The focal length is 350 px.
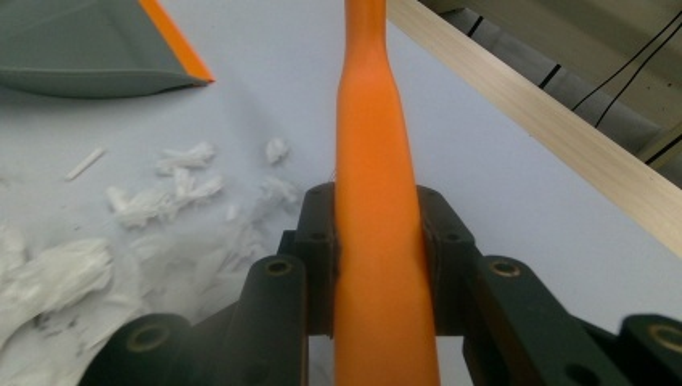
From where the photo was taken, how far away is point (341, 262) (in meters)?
0.081

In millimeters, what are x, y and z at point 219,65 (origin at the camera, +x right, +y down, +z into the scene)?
(-90, -95, 259)

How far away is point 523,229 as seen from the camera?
206mm

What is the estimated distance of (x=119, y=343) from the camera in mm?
55

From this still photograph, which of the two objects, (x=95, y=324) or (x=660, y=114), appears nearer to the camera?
(x=95, y=324)

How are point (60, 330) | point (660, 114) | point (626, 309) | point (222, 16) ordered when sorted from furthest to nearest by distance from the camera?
point (660, 114)
point (222, 16)
point (626, 309)
point (60, 330)

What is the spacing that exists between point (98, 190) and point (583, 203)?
0.287m

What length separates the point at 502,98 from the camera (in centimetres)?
31.6

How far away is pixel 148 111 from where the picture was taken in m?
0.221

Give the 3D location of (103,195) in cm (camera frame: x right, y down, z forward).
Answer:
(-12.3, 0.2, 18.0)

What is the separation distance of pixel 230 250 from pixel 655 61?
130.8 centimetres

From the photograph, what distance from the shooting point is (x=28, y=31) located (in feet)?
0.815

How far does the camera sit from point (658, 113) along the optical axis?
1.032 meters

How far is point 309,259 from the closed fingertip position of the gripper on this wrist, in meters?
0.039

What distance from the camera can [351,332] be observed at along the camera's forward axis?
0.074 metres

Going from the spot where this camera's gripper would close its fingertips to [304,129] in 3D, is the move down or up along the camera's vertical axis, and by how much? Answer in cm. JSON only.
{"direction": "up", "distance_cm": 4.8}

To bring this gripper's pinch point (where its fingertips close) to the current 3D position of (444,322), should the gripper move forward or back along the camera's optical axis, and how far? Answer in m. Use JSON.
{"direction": "back", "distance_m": 0.034}

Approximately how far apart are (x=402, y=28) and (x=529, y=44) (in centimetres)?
111.2

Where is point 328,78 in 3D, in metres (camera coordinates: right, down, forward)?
(-0.009, -0.088, 0.268)

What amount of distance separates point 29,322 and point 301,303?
0.146 metres

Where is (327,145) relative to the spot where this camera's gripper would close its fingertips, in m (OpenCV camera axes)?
(-0.017, -0.037, 0.112)

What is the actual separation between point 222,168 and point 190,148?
0.082 feet

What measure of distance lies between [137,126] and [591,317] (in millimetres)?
275

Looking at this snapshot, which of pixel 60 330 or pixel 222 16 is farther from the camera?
pixel 222 16

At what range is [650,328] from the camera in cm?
5.6

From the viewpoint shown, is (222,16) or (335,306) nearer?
(335,306)

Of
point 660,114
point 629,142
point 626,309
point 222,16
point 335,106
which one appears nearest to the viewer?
point 626,309
